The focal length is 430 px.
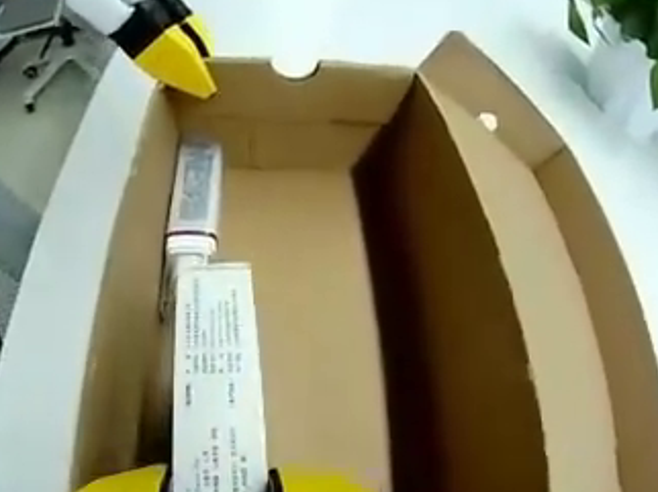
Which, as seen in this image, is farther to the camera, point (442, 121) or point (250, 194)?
point (250, 194)

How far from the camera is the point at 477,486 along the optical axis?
0.502ft

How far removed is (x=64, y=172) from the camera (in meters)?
0.273

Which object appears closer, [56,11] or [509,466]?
[509,466]

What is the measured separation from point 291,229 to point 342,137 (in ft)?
0.234

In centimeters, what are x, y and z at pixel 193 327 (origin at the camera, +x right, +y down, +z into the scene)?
(-4.1, 2.5, 12.4)

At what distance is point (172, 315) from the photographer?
0.691 feet

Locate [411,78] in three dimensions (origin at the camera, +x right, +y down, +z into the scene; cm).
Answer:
(5.5, -10.2, 25.0)

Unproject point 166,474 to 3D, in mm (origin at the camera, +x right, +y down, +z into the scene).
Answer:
(-41, 61, 97)

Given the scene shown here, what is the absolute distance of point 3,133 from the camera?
1.316 meters

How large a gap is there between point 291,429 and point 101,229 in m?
0.173

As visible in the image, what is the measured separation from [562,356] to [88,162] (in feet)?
1.077

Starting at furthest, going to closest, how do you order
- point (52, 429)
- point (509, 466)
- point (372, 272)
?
point (372, 272) > point (52, 429) > point (509, 466)

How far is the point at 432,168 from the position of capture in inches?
9.12

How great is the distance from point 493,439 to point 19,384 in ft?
0.775

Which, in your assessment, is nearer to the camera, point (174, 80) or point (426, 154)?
point (174, 80)

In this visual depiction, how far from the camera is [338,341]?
0.230 m

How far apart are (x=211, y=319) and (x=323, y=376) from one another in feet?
0.349

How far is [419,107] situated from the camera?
245 mm

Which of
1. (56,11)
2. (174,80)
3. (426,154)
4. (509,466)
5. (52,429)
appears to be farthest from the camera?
(56,11)

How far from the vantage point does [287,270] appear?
0.823 feet

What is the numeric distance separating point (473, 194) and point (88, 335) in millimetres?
212

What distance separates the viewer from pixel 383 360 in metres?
0.229
